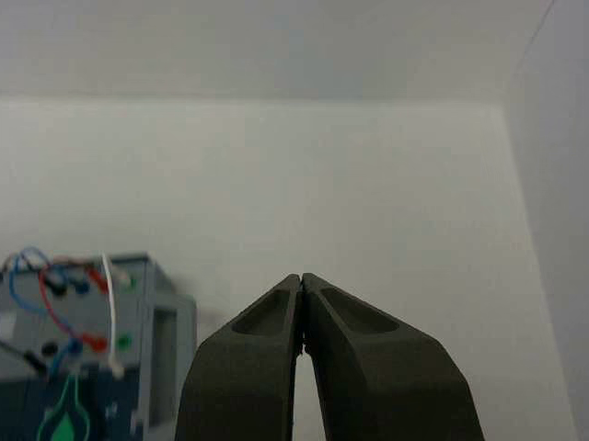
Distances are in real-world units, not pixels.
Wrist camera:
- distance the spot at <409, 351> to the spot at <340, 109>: 19.7 in
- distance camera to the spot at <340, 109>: 21.4 in
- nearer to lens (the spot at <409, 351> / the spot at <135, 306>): the spot at <409, 351>
